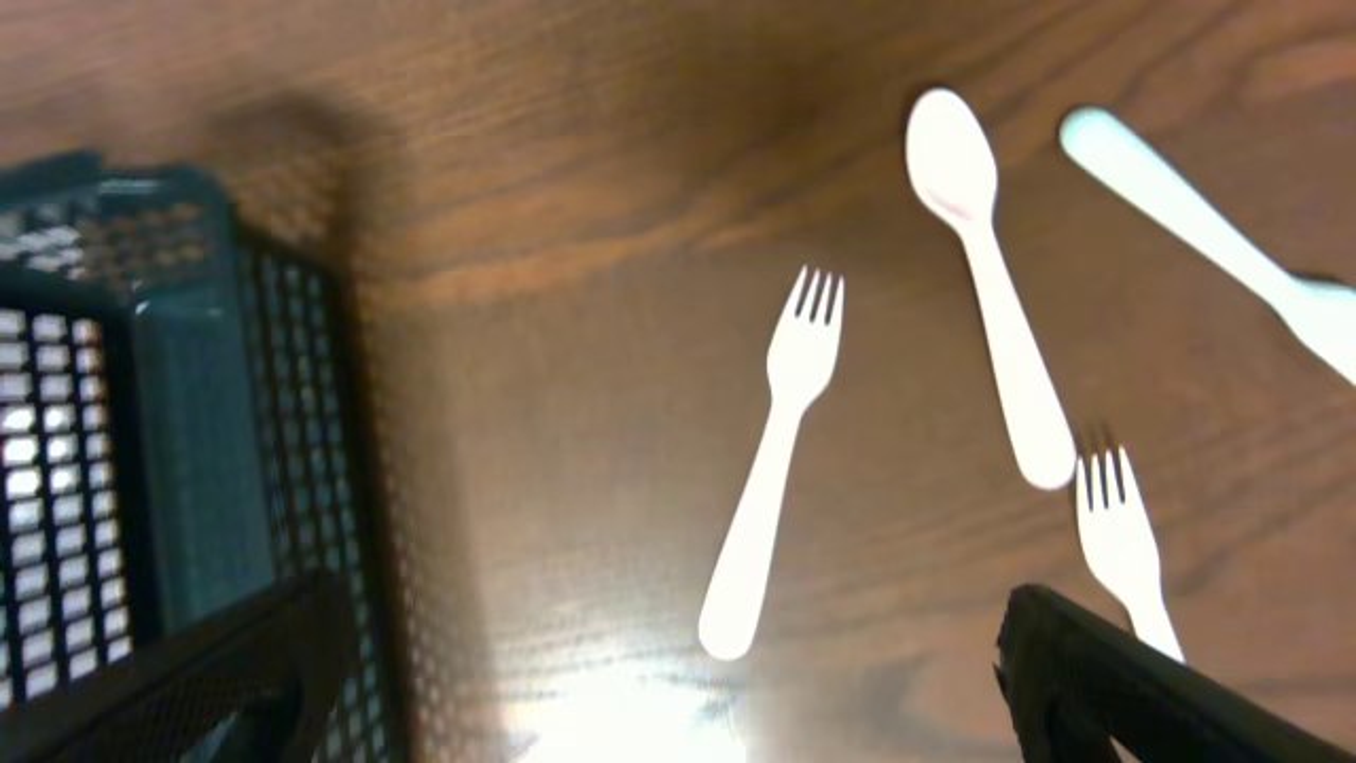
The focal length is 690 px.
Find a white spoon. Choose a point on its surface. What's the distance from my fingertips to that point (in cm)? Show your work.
Where the fingertips would meet: pixel (670, 631), depth ≈ 9.5 cm
White spoon: pixel (954, 168), depth ≈ 27.6 cm
Forward = object depth - fingertip depth = 27.6 - 9.5 = 18.1 cm
Right of the fingertips ≈ 11.4 cm
Down from the fingertips ≈ -11.9 cm
Total distance = sqrt(forward^2 + right^2 + down^2) = sqrt(18.1^2 + 11.4^2 + (-11.9)^2) = 24.5 cm
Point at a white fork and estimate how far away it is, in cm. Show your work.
Pixel: (1117, 543)
Edges: (1091, 572), (1158, 552)
Size in the image = sqrt((1158 - 1091)^2 + (572 - 552)^2) = 70 px
True size ≈ 2.6 cm
Depth = focal length * true size / size in the image = 690 * 2.6 / 70 = 25.6 cm
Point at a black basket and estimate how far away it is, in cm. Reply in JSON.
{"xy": [185, 486], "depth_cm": 30.5}
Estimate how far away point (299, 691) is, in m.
0.084
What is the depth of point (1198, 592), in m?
0.262
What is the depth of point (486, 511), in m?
0.293
